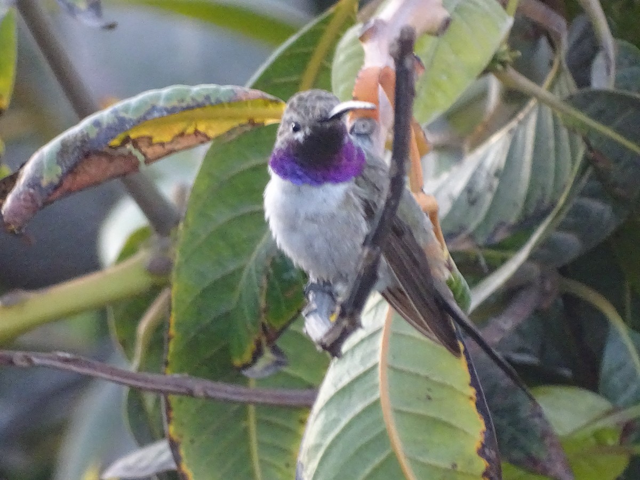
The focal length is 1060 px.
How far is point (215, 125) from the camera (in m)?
0.204
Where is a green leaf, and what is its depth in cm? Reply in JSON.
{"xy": [230, 258], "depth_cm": 24.4}
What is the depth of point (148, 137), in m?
0.196
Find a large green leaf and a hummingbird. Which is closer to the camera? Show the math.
Large green leaf: pixel (509, 174), depth ≈ 25.0 cm
Hummingbird: pixel (346, 210), depth ≈ 22.0 cm
Comparison: 22.0 < 25.0
Answer: hummingbird
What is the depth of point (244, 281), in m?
0.244
